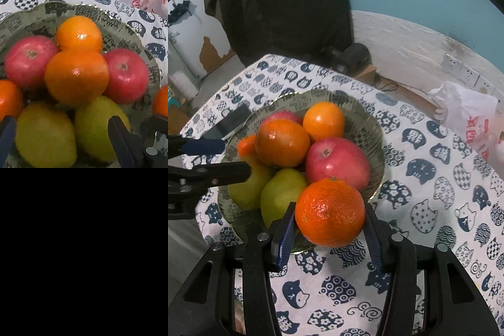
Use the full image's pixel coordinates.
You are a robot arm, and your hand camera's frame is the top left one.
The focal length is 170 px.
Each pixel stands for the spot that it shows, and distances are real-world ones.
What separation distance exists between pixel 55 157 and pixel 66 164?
0.015m

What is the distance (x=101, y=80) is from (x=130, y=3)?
0.631m

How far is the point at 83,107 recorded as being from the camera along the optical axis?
17.5 centimetres

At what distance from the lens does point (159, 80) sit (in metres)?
0.213

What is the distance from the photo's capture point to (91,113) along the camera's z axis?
169 millimetres

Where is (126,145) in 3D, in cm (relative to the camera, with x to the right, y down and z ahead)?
(2.4, 3.4, 8.6)

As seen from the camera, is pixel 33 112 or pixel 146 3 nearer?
pixel 33 112

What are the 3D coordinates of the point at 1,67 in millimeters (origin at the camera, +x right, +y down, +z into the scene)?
(-112, -22, 205)

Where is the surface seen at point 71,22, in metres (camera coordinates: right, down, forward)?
(-0.014, -0.075, 0.193)

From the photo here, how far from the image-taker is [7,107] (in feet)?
0.513

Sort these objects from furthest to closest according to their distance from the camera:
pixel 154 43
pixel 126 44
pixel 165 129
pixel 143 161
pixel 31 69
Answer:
pixel 154 43 > pixel 126 44 > pixel 31 69 > pixel 165 129 > pixel 143 161

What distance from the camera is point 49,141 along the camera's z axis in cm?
14.2

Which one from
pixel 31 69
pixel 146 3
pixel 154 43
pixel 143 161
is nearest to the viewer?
pixel 143 161

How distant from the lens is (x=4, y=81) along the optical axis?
16.7 centimetres

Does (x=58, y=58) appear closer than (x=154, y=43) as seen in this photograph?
Yes

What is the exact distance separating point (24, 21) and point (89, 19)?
0.301 ft

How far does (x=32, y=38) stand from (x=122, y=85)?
11.5 cm

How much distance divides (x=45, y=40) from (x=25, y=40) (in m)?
0.024

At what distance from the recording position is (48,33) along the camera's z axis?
245 mm

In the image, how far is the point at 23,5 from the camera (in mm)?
244

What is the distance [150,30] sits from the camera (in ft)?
0.953

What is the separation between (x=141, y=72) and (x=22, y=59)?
137 millimetres
